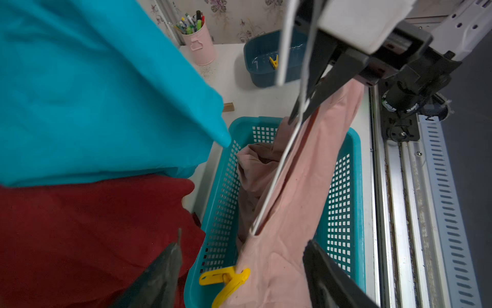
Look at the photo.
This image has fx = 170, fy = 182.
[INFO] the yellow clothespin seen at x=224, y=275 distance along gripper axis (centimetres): 4.0
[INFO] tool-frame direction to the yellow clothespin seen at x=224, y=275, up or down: down
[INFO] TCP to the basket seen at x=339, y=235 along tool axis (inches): 5.8
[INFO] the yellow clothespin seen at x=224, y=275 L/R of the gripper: left
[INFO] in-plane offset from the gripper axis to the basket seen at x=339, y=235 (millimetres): 171 right, then 175 down
